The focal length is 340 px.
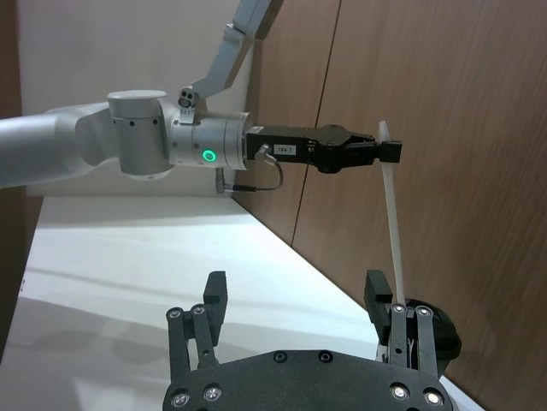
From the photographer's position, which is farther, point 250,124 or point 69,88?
point 69,88

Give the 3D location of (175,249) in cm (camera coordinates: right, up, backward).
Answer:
(-20.3, -9.0, -68.6)

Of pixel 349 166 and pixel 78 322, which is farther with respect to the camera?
pixel 78 322

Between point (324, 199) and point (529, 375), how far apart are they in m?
0.419

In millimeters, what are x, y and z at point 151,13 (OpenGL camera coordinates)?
(-305, 476, -825)

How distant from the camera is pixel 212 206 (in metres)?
0.985

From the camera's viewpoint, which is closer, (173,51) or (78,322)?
(78,322)

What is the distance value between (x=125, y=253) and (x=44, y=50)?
1.738 feet

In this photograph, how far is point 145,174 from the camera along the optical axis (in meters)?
0.349

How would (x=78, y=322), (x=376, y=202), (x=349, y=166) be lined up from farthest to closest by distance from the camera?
1. (x=376, y=202)
2. (x=78, y=322)
3. (x=349, y=166)

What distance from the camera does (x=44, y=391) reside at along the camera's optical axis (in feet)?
1.148

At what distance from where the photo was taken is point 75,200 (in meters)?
0.869

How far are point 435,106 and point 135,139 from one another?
39.8cm

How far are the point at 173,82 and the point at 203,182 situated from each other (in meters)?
0.305

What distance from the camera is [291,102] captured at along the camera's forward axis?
0.792 m

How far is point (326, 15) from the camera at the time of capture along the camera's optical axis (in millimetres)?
673

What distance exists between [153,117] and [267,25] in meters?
0.138

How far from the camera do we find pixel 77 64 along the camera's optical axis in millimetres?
805

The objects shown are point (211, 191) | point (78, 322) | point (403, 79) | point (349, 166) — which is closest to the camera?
point (349, 166)

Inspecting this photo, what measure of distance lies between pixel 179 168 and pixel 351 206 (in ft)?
1.913

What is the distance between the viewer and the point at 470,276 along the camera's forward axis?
0.432 metres

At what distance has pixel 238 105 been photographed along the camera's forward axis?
1.005m

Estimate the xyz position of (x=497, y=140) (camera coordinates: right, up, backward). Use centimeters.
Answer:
(26.7, 7.8, -40.0)
